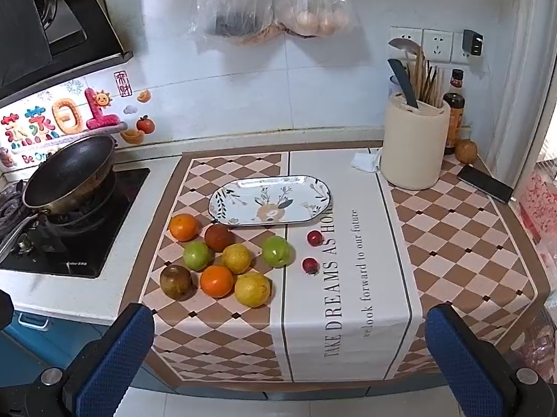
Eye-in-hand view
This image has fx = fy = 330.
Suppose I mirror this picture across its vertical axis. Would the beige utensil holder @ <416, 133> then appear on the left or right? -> left
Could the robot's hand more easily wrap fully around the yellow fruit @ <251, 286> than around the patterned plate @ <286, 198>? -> yes
